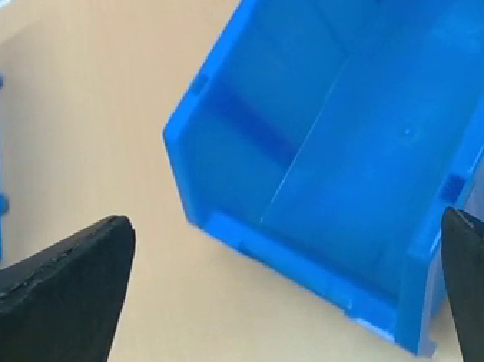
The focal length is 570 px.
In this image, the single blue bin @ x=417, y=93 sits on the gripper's right.
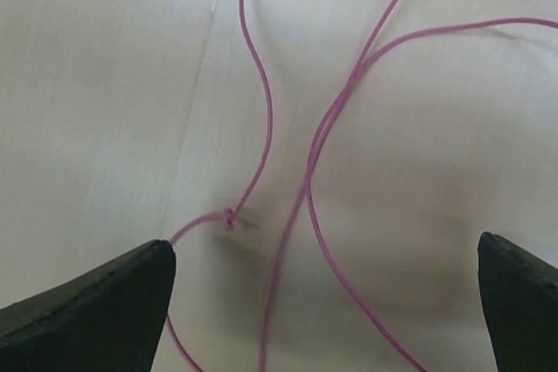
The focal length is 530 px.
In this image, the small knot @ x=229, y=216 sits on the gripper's left.
